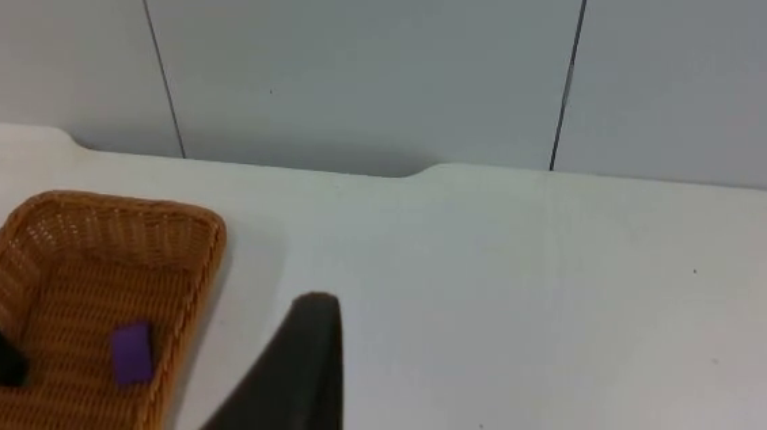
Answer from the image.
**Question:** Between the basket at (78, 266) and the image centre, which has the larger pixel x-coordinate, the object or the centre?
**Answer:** the centre

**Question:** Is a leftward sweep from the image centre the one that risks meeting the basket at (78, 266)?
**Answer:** yes

